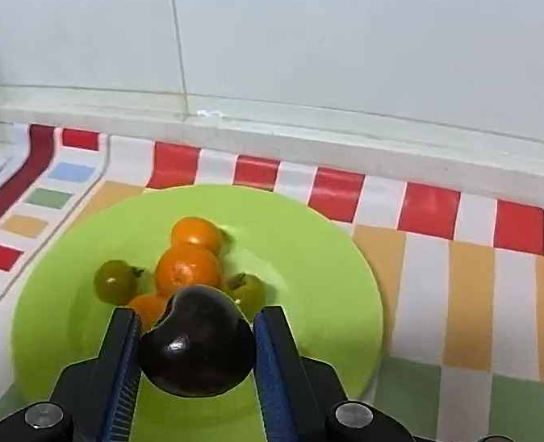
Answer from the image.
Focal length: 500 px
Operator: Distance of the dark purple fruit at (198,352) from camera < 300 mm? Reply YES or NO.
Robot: YES
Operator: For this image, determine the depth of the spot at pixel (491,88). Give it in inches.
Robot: 12.7 in
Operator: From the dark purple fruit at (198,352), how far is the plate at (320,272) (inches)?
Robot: 8.0 in
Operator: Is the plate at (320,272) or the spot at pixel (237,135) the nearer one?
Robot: The plate at (320,272)
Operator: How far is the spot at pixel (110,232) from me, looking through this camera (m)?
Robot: 0.332 m
